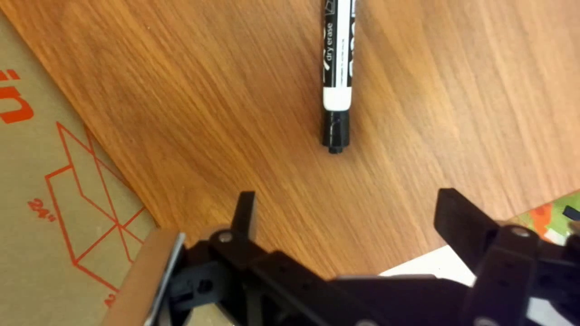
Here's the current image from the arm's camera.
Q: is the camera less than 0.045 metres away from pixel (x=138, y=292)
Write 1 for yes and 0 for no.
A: 0
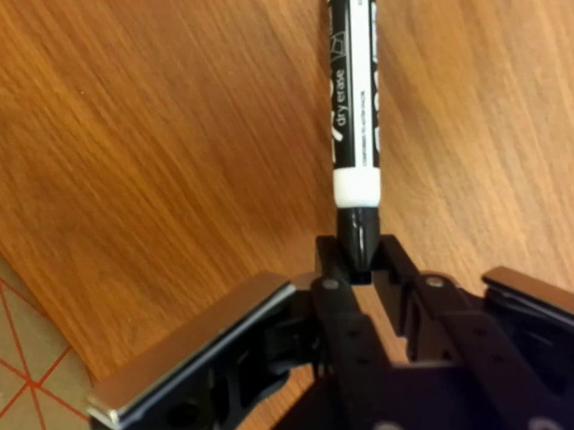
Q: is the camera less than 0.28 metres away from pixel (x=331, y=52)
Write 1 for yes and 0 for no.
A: 1
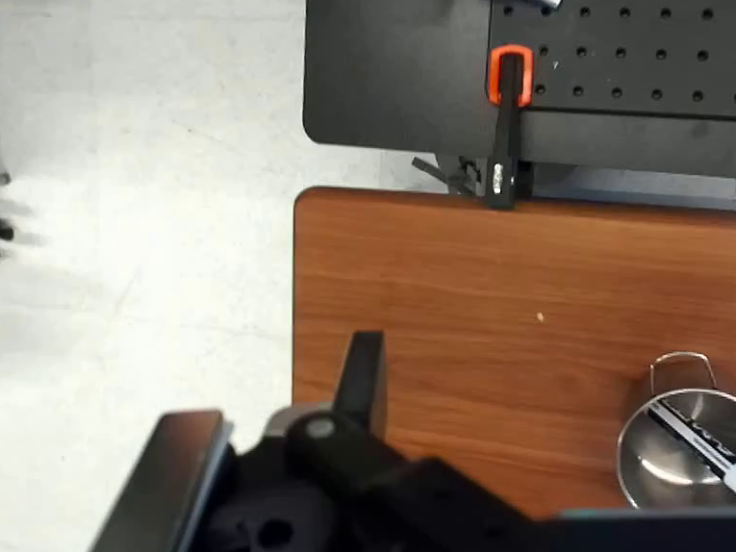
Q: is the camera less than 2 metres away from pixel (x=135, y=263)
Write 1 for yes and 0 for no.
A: 1
